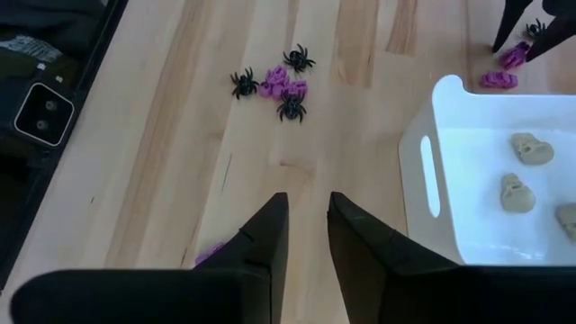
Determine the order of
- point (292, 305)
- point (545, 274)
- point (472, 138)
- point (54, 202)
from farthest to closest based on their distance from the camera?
1. point (472, 138)
2. point (54, 202)
3. point (292, 305)
4. point (545, 274)

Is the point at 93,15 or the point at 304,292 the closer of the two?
the point at 304,292

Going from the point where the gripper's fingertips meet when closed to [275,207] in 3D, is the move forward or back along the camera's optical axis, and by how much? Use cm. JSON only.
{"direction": "back", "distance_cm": 1.8}

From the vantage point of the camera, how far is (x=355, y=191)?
0.847 ft

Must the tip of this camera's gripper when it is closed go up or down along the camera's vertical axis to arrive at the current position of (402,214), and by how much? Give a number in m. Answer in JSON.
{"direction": "down", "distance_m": 0.029}

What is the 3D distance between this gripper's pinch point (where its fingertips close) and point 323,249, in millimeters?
146

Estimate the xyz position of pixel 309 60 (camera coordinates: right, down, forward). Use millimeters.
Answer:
(23, -101, 297)

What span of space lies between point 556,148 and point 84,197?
0.43m

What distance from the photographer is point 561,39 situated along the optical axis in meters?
0.27

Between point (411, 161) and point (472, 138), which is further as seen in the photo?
point (472, 138)

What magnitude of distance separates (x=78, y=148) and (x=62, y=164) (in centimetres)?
1.9

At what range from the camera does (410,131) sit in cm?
24.0

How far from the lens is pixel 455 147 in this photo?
0.27m

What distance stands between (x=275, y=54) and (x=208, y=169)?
0.448ft

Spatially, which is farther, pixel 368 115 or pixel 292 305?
pixel 368 115

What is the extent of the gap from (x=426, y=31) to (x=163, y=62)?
27.9 centimetres

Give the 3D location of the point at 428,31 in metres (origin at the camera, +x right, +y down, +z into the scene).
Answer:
(0.154, -0.139, 0.314)

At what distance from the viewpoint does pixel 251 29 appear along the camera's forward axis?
0.31m

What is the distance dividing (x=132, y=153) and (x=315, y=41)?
21.1 cm

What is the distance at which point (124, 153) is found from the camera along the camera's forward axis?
0.26 m

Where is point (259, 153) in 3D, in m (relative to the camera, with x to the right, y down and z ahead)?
(-0.024, -0.006, 0.267)

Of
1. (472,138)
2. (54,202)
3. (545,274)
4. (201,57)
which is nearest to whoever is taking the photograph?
(545,274)

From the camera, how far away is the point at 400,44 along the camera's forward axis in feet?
1.01

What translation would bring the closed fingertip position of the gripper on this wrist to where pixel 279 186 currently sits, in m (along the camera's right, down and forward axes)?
(-0.017, 0.005, 0.149)

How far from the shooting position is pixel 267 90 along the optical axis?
0.28 m

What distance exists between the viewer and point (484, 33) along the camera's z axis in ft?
1.03

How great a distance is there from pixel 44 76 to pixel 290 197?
0.751 ft
